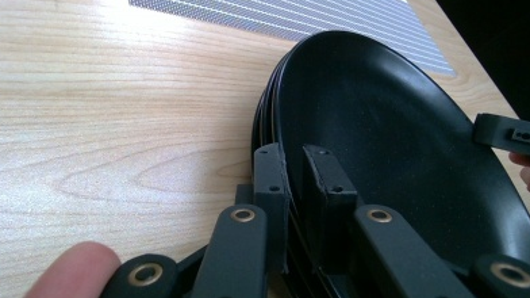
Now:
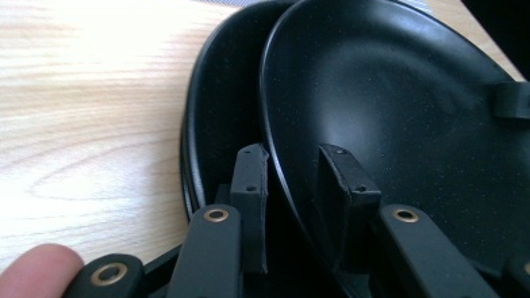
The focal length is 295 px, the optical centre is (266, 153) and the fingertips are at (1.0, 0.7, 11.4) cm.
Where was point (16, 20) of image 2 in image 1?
[121, 42]
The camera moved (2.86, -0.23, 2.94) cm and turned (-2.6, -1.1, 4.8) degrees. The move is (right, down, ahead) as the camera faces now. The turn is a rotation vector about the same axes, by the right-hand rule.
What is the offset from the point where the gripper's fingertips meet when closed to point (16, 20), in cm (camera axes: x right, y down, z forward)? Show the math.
Same point in image 1: (121, 42)
Lens distortion: small
Without the rotation = (121, 42) rotated by (2.6, 1.1, -4.8) degrees = (116, 40)
Disparity in x = 116 - 16 = 100 px
Pixels from centre = 116 - 266 = -150 px
Depth = (focal length · move right - pixels from centre · move ahead) / disparity = (295 · 2.86 - (-150) · 2.94) / 100 = (843.7 - (-441)) / 100 = 1284.7 / 100 = 12.8 cm
Right of the camera ≈ -11.0 cm
Down from the camera ≈ -5.8 cm
From the fingertips = (right, down, depth) - fingertips = (-11.0, -5.8, 12.8) - (1.0, 0.7, 11.4) = (-12.0, -6.5, 1.4) cm
Between the fingers? no
